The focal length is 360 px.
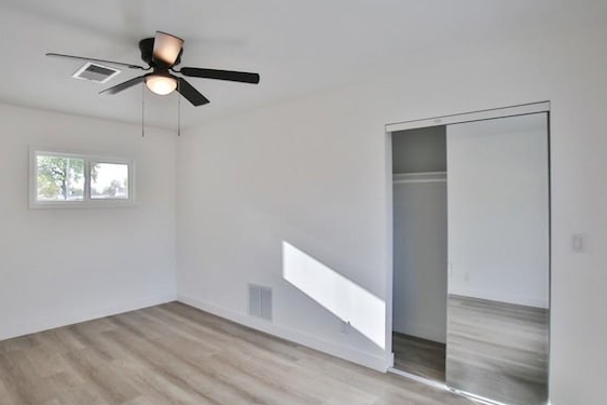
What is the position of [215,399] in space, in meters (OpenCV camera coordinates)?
(-0.67, 1.49, 2.65)

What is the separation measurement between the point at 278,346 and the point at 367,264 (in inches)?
52.4

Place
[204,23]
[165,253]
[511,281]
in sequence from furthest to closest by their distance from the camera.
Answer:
[165,253] > [511,281] > [204,23]

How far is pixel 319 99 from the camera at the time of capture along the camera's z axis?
11.8ft

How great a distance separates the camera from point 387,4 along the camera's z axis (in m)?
2.06

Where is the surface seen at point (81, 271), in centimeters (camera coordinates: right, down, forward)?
(-282, 88, 437)

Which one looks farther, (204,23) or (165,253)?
(165,253)

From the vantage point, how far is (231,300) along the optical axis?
454 centimetres

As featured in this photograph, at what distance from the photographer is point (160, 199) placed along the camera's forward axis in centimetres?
520

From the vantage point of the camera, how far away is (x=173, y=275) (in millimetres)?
5351

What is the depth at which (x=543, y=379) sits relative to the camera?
2.69 metres

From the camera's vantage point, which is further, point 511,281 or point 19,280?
point 19,280

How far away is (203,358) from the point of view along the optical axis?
336 centimetres

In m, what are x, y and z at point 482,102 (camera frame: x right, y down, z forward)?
(1.32, -0.74, 2.69)

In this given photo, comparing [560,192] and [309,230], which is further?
[309,230]

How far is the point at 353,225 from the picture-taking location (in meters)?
3.36

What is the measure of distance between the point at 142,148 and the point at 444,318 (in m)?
4.42

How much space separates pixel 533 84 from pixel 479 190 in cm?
85

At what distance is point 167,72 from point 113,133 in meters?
2.87

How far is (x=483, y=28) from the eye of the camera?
235 cm

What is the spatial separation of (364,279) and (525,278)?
48.7 inches

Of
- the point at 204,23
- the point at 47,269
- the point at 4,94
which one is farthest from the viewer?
the point at 47,269

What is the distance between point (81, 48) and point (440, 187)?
3.32 meters
